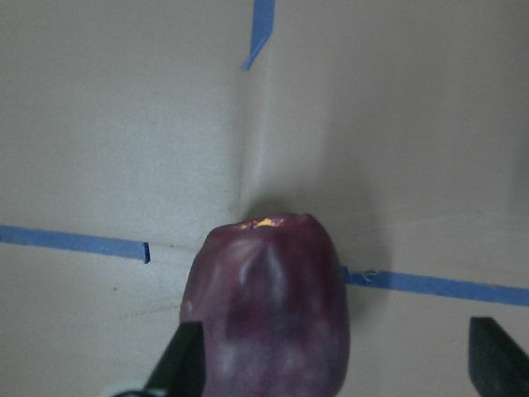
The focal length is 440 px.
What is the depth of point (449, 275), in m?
0.222
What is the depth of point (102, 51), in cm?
21.3
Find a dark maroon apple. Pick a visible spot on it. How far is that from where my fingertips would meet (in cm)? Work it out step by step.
Where the fingertips would meet: pixel (333, 329), depth: about 16.0 cm
Dark maroon apple: pixel (265, 289), depth: about 18.5 cm
Ahead = object depth - fingertip depth = 18.5 - 16.0 = 2.5 cm
Right of the fingertips: about -2.7 cm
Down from the fingertips: about -0.8 cm
Distance = sqrt(ahead^2 + right^2 + down^2) = sqrt(2.5^2 + (-2.7)^2 + (-0.8)^2) = 3.8 cm
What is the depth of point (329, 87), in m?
0.208
